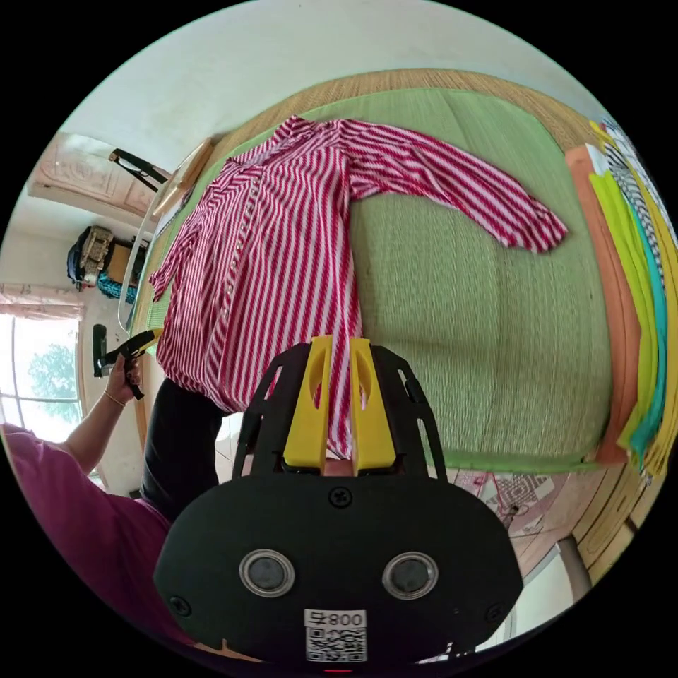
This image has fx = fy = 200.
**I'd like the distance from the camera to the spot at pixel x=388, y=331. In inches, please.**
8 inches.

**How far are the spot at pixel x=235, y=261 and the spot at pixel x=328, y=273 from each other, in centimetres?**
20 centimetres.

